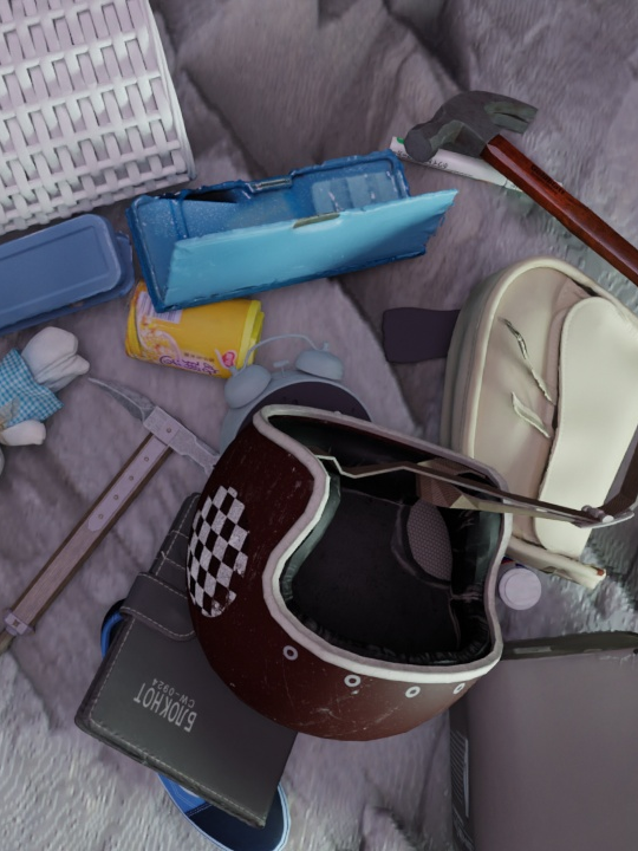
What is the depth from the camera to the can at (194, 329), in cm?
87.2
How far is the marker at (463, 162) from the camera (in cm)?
90.2
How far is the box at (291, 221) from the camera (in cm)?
82.2
